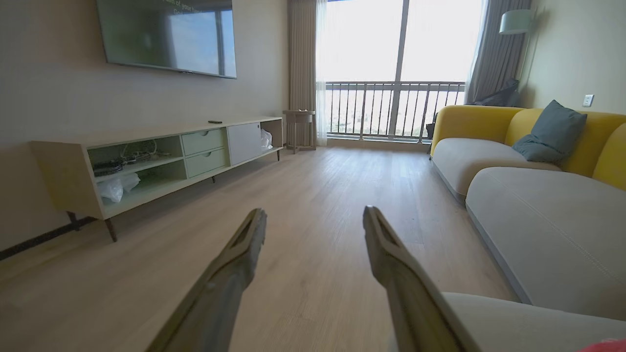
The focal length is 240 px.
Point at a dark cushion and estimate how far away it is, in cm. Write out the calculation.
Location: (552, 132)
Edge pixels: (532, 160), (575, 111)
Size in the image = √((575 − 532)² + (160 − 111)²) = 65 px
Actual size ≈ 33.4 cm
Depth = focal length × actual size / size in the image = 240 × 33.4 / 65 = 123.3 cm
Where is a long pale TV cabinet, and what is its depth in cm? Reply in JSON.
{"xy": [162, 156], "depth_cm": 147.5}
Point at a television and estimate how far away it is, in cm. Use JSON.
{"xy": [166, 37], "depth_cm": 157.2}
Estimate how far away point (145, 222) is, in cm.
140.9
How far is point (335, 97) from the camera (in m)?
3.570
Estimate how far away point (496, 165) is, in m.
1.421
